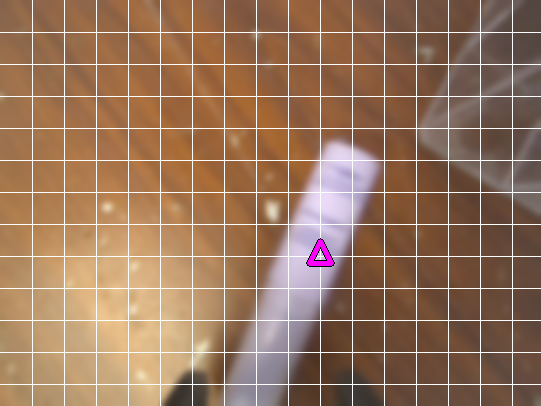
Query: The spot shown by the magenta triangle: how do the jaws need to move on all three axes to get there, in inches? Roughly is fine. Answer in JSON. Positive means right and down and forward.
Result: {"right_in": 1, "down_in": -1, "forward_in": 1}
